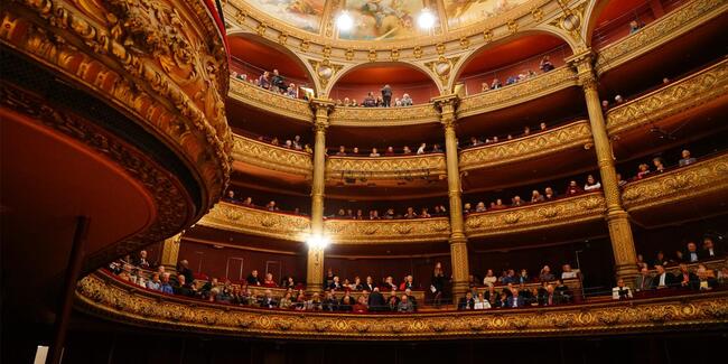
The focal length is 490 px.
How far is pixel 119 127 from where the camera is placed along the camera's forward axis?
3.56m

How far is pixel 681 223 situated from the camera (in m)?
15.8

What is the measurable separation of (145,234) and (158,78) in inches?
103

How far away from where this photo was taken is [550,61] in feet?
67.6

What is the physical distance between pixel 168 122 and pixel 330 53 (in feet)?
58.1

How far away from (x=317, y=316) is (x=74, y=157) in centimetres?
1117

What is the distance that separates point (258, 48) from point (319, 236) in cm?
903

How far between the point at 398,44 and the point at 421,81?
2540mm

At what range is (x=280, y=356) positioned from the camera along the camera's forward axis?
15.0 metres

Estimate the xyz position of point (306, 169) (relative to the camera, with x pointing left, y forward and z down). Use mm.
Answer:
(2247, 18969, -480)

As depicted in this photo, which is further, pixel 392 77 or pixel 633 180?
pixel 392 77

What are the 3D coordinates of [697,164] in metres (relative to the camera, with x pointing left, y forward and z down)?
(-9.24, 13.50, -0.50)

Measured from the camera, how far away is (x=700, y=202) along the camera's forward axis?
1392 cm

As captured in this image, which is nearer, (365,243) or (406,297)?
(406,297)

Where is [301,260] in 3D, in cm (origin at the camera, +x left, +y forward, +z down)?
(251, 1969, 317)

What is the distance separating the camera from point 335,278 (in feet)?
55.3

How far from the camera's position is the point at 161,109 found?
3.77 meters

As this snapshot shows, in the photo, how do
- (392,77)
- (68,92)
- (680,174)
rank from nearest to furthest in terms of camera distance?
(68,92)
(680,174)
(392,77)

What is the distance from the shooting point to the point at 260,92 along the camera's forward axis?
18766mm

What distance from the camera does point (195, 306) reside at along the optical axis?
40.9 feet

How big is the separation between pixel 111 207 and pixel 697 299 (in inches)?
466

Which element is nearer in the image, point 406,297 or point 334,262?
point 406,297

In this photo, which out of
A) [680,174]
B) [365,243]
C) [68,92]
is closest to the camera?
[68,92]
